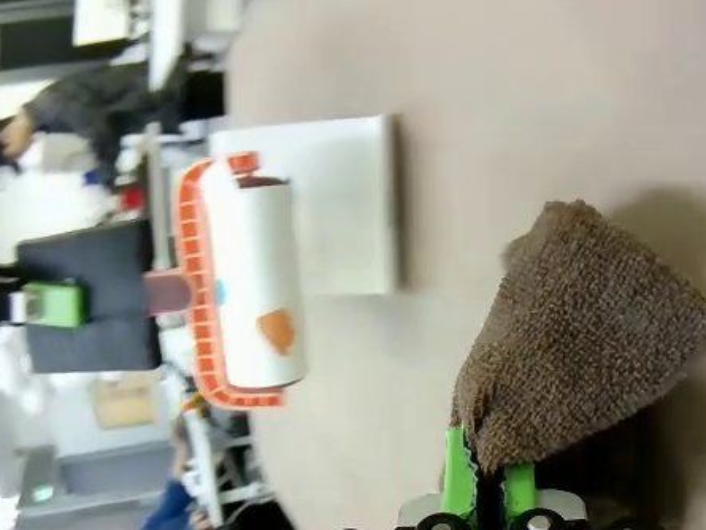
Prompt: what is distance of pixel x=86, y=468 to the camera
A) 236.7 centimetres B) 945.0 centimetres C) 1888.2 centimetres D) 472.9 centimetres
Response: D

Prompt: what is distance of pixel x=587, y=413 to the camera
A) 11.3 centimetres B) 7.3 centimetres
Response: A

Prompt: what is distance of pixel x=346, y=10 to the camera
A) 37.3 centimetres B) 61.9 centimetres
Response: A

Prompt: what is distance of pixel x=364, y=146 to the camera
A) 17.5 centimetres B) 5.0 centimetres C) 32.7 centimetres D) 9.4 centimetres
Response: C

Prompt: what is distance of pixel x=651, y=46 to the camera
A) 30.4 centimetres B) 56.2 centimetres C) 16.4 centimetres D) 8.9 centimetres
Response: C

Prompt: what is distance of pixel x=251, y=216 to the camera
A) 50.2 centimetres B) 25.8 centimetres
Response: B

